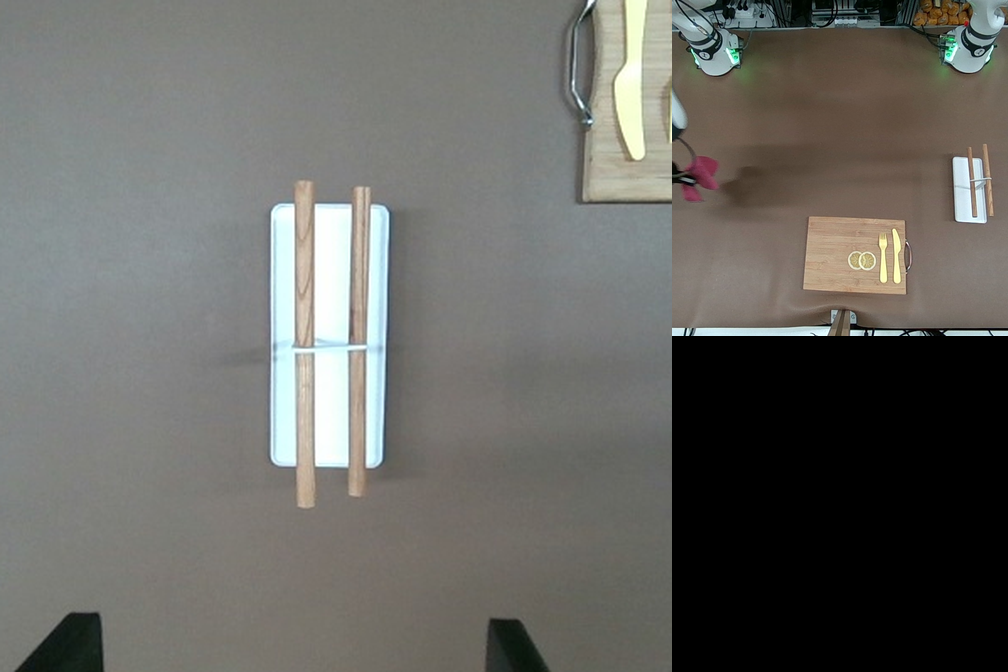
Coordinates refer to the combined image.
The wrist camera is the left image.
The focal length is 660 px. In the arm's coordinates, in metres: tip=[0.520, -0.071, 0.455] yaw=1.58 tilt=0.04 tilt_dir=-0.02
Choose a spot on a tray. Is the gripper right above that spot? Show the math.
Tray: at (329, 333)
Going straight down, the gripper lands at: (326, 418)
Gap right in the image ≈ 0.004 m
Gap up in the image ≈ 0.073 m
Image right, in the arm's axes = (cos(yaw), sin(yaw)) = (cos(1.58), sin(1.58)) = (-0.009, 1.000)
Image up, in the arm's axes = (-sin(yaw), cos(yaw)) = (-1.000, -0.009)
Move = gap right * image right + gap up * image up = 0.004 * (-0.009, 1.000) + 0.073 * (-1.000, -0.009) = (-0.073, 0.003) m
Target = tip + move = (0.520, -0.071) + (-0.073, 0.003) = (0.447, -0.068) m
Length of the move = sqrt((-0.073)^2 + 0.003^2) = 0.073 m
Lined up (within 0.02 m)? 0.073 >= 0.02, so no
